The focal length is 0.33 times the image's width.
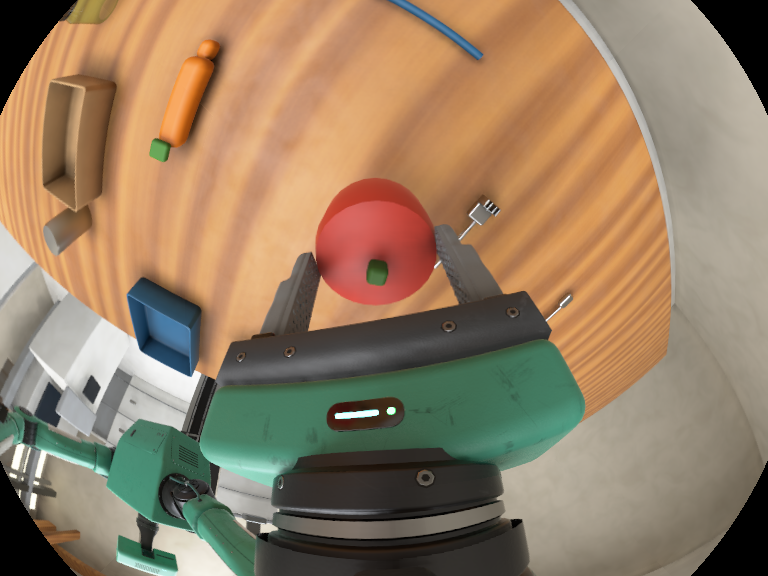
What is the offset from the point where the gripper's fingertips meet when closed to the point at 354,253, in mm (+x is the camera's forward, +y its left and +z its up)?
(-11, 12, -3)

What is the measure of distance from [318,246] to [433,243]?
0.073m

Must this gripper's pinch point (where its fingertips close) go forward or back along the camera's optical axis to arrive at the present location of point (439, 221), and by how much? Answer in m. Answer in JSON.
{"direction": "forward", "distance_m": 0.127}

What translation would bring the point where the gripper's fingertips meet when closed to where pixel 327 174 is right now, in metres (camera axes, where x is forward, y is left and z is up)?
(0.083, 0.054, 0.096)

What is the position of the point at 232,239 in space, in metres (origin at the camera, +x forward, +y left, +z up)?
(0.282, 0.194, 0.062)

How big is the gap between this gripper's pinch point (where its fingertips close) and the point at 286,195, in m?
0.160

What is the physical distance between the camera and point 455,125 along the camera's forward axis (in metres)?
0.219

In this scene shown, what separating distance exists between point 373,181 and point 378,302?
0.286 ft

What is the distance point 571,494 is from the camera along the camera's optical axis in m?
2.273

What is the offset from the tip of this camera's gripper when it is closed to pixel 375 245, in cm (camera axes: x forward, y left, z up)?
(-1.4, -0.1, 0.1)

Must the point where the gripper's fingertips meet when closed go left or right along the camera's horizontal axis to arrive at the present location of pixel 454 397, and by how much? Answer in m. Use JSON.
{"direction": "right", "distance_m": 0.022}

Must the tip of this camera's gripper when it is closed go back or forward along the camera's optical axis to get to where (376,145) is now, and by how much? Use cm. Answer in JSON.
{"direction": "forward", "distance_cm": 6.8}

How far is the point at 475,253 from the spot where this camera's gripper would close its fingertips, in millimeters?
67

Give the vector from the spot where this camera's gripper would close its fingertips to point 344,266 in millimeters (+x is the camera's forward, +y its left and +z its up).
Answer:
(-6, 19, -11)

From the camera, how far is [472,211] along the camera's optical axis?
273 millimetres

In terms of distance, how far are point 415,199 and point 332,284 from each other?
81mm

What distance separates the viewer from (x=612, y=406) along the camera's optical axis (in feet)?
8.228

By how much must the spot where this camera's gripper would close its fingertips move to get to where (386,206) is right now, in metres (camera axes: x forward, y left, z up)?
(-0.022, -0.007, 0.023)

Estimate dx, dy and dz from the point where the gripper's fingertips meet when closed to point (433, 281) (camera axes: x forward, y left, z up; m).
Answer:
(0.183, -0.074, -0.015)

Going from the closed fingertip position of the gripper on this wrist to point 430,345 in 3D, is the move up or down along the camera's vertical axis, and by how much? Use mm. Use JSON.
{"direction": "down", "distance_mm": 40}
